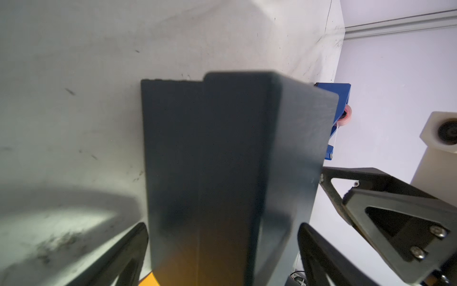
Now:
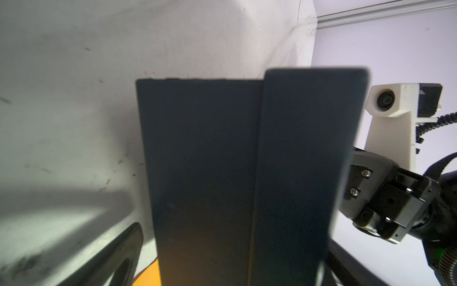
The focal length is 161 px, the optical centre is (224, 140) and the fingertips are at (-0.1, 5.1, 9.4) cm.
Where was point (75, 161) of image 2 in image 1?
[117, 151]
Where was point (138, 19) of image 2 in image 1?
[181, 25]
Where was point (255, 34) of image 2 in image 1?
[282, 43]
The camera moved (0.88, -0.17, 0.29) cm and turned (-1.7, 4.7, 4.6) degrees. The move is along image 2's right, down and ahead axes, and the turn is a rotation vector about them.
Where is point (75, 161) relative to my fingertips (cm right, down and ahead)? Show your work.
Same point in image 1: (117, 151)
Lens distortion: small
Corrected for the turn = (117, 151) rotated by (1.7, -4.7, -4.6) degrees = (98, 156)
Shift in x = 98 - 75 = 23 px
Pixels from centre = 98 - 224 = -126 px
Depth = (focal length * move right - pixels from centre * move ahead) / shift = (161 * 0.88 - (-126) * 0.29) / 23 = (141.68 - (-36.54)) / 23 = 178.22 / 23 = 7.7 cm
Right of the camera = (x - centre x) * depth / focal length = (75 - 224) * 7.7 / 161 = -7.1 cm
Down from the camera = (y - centre y) * depth / focal length = (161 - 140) * 7.7 / 161 = 1.0 cm
Offset = (right, down, depth) - fingertips = (-7.1, 1.0, 7.7) - (-0.1, 5.1, 9.4) = (-7.0, -4.1, -1.7) cm
Would closing now pinch that exact spot? no
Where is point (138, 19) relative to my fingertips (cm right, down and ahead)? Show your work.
Same point in image 1: (181, 25)
Lens distortion: small
Corrected for the turn = (181, 25) rotated by (1.7, -4.7, -4.6) degrees = (155, 19)
Shift in x = 155 - 138 = 17 px
Pixels from centre = 155 - 224 = -69 px
Depth = (focal length * move right - pixels from centre * move ahead) / shift = (161 * 0.88 - (-69) * 0.29) / 17 = (141.68 - (-20.01)) / 17 = 161.69 / 17 = 9.5 cm
Right of the camera ≈ -5.1 cm
Down from the camera ≈ -6.7 cm
Offset = (right, down, depth) - fingertips = (-5.1, -6.7, 9.5) - (-0.1, 5.1, 9.4) = (-5.0, -11.8, 0.1) cm
Would closing now pinch that exact spot? no
